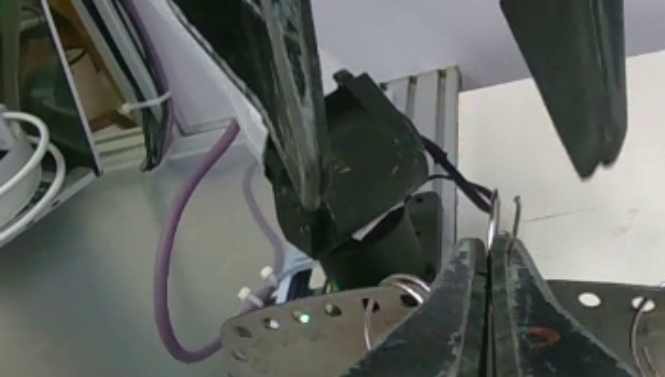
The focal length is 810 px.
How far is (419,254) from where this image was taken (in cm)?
52.8

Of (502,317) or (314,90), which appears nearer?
(502,317)

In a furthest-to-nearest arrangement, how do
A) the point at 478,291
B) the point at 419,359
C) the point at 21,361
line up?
the point at 21,361, the point at 478,291, the point at 419,359

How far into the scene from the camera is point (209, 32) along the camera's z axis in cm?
18.9

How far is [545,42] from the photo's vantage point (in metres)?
0.17

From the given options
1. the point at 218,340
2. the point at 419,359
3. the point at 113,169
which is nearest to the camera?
the point at 419,359

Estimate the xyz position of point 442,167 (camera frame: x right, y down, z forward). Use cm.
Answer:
(8.2, -1.5, 59.5)

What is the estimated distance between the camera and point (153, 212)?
0.73 meters

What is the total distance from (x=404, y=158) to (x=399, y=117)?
0.079 feet

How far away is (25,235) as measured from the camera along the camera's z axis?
0.77m

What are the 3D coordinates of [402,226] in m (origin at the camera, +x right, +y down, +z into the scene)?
(0.045, 0.023, 0.509)

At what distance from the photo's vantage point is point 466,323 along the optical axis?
0.328 feet

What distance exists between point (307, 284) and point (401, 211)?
0.11 m

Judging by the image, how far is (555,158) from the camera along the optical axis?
60.2 cm

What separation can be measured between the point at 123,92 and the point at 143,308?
265 mm

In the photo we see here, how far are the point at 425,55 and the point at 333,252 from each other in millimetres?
350

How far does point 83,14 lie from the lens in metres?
0.77

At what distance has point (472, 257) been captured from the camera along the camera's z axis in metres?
0.13

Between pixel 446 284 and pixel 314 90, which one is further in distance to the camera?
pixel 314 90

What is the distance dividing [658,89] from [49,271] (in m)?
0.51

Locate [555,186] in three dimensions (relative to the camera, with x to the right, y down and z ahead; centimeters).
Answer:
(16.2, -0.1, 57.3)

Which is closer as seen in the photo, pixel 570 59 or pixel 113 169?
pixel 570 59

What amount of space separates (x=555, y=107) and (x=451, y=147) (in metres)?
0.50
